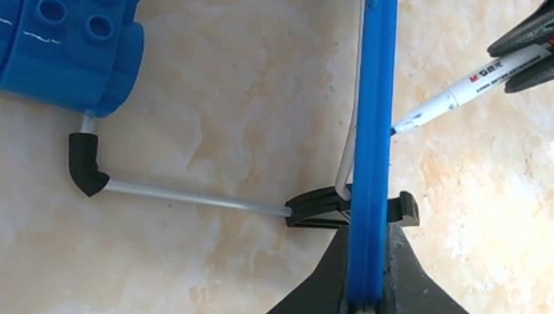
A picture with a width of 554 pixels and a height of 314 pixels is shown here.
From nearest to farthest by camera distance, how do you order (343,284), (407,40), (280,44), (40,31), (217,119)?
1. (343,284)
2. (40,31)
3. (217,119)
4. (280,44)
5. (407,40)

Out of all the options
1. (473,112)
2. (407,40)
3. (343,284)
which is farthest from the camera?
(473,112)

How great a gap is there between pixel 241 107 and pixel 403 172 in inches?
4.49

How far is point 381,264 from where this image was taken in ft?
0.350

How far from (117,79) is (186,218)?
71 millimetres

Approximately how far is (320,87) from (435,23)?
0.118 m

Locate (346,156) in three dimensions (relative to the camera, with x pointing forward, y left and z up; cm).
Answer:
(31.9, -3.9, 0.0)

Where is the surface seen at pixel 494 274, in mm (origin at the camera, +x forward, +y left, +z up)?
(378, -150, -81)

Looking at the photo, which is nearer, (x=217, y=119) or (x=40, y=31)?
(x=40, y=31)

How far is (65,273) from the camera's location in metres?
0.240

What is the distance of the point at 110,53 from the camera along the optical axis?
227 millimetres

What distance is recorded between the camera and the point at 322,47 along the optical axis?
0.329 metres

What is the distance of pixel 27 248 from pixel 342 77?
18.3cm

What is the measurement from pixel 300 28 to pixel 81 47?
0.134m

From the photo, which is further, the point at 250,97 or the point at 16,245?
the point at 250,97

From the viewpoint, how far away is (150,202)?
262 millimetres

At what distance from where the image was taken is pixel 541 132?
1.437 ft

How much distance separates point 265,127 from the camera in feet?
0.983

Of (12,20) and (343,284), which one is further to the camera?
(12,20)

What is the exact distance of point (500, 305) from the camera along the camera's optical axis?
37.6 centimetres

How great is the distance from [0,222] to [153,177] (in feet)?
0.199

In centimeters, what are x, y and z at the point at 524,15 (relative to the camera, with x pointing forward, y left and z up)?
(45.0, -20.4, 11.8)

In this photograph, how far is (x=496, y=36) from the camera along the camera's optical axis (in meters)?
0.424
